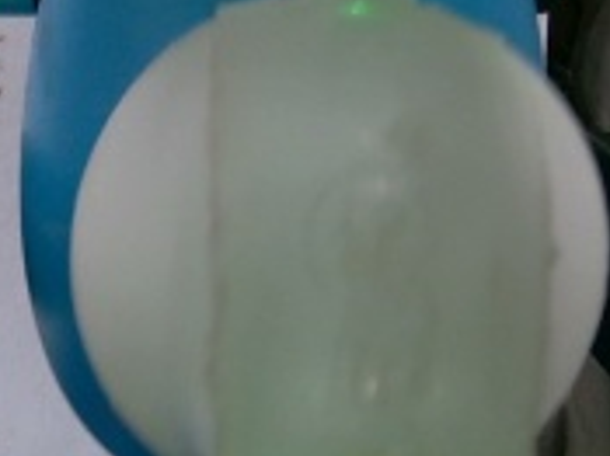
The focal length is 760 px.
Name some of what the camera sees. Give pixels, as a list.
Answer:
- cap [343, 297]

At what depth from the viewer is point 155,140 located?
0.199 ft

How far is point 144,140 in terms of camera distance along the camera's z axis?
2.39 inches

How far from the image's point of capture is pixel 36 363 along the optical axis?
12.23 inches

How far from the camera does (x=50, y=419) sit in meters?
0.31
